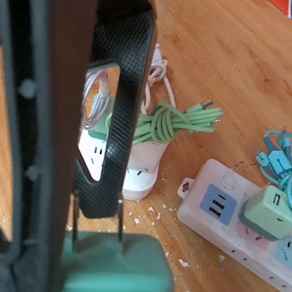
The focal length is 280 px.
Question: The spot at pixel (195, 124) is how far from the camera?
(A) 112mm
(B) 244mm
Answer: (B) 244mm

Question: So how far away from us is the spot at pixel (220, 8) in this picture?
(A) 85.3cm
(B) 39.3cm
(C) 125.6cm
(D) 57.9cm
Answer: (D) 57.9cm

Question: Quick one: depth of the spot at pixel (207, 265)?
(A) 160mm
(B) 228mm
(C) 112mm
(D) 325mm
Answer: (D) 325mm

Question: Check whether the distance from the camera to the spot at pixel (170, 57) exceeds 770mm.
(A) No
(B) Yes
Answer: (A) No

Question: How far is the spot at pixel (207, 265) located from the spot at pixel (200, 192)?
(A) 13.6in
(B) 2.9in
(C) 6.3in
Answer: (B) 2.9in

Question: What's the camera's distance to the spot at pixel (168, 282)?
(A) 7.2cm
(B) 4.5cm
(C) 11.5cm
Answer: (A) 7.2cm

